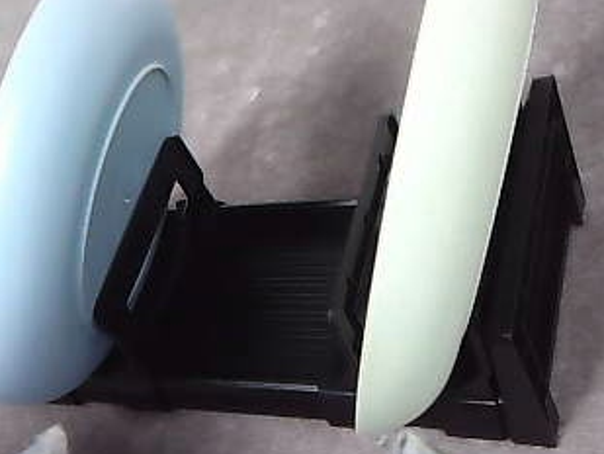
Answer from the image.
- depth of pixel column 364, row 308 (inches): 13.6
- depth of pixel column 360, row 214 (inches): 13.9
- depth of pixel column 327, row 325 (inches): 16.2
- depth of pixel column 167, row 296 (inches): 17.0
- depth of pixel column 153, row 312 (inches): 16.5
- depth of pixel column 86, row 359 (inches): 15.0
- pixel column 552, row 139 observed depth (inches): 13.7
